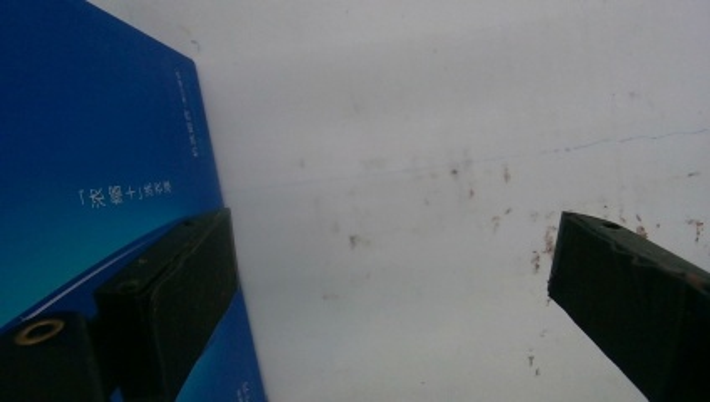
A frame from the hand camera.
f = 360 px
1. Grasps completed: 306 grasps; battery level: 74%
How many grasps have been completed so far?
306 grasps
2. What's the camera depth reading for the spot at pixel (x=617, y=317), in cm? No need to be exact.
The depth is 7cm.
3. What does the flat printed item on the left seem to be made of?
It seems to be made of paper or card with a smooth printed finish.
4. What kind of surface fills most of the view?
It is a flat, whitish surface with brown specks and stains and a faint blue line.
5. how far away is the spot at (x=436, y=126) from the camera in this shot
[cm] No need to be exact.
Close to 22cm.
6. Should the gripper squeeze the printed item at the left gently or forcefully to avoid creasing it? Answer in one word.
Gently
